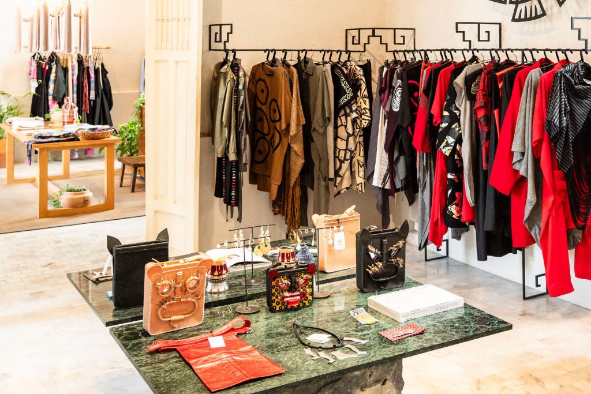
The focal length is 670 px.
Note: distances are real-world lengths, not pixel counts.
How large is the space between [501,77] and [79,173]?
6530 millimetres

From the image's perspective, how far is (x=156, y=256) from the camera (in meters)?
2.51

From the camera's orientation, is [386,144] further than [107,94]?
No

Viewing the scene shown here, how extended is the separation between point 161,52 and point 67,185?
3.03 meters

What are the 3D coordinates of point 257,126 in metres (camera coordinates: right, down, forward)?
(-0.28, -0.52, 4.93)

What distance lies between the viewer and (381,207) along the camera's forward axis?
16.6 ft

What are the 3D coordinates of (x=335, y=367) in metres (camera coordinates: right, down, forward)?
(0.13, 0.53, 2.08)

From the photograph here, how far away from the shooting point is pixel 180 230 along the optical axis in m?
4.93

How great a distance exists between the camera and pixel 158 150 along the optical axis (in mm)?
4941

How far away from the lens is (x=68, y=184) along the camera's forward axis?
310 inches

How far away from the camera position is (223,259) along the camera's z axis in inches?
108

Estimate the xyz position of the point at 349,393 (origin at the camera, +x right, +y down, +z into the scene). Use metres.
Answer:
(0.20, 0.71, 2.42)

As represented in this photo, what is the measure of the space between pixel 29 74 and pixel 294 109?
609 centimetres

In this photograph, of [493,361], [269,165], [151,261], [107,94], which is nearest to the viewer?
[151,261]

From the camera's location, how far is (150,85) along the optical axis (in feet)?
15.9

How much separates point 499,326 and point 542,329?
171cm

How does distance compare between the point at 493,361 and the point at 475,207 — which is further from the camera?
the point at 475,207

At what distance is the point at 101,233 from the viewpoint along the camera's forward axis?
242 inches

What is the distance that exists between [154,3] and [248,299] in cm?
288

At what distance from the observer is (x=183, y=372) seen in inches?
80.5

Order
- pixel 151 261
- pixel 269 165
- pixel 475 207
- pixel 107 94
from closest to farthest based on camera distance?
pixel 151 261 → pixel 475 207 → pixel 269 165 → pixel 107 94

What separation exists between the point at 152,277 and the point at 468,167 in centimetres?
247

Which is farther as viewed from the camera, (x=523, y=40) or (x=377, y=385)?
(x=523, y=40)
